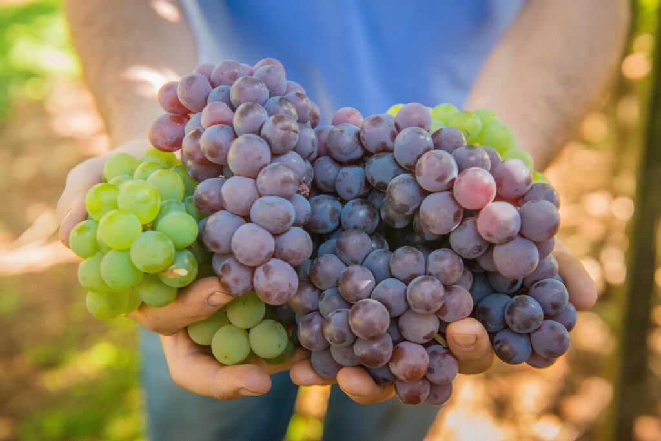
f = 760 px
Question: the green grape cluster at <139, 234> how wide
Answer in millimetres. Number only.
Answer: 71

Question: Any idea how wide the single green grape at <119, 228> is? Answer in millimetres. Number only.
Answer: 21

Question: What depth does the camera see the green grape cluster at <139, 234> at? Answer in millimetres. Number only.
Answer: 398

